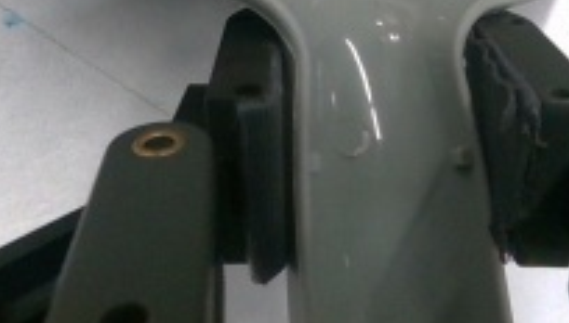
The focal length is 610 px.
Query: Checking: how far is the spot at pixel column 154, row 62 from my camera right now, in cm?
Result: About 11.8 cm.
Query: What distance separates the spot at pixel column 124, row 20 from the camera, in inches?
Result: About 4.6 in.
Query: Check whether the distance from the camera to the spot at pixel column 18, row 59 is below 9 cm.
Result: No.
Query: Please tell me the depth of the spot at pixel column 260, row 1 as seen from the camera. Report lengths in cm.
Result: About 9.4 cm.
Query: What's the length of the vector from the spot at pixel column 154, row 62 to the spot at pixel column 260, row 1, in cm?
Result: About 3.2 cm.
